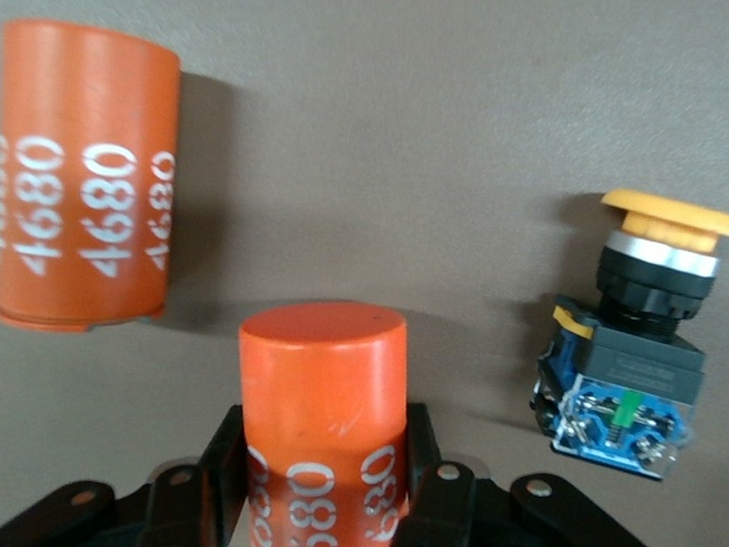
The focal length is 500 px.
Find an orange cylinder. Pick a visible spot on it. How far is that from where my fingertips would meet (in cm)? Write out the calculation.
Where the fingertips would meet: at (329, 431), depth ≈ 16.4 cm
Orange cylinder: at (323, 365), depth ≈ 12.0 cm
Forward = object depth - fingertip depth = 12.0 - 16.4 = -4.4 cm
Right of the fingertips ≈ 0.2 cm
Down from the fingertips ≈ -3.3 cm
Straight-line distance = √(forward² + right² + down²) = √((-4.4)² + 0.2² + (-3.3)²) = 5.5 cm
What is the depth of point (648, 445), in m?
0.14
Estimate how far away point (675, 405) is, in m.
0.14
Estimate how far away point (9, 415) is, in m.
0.18
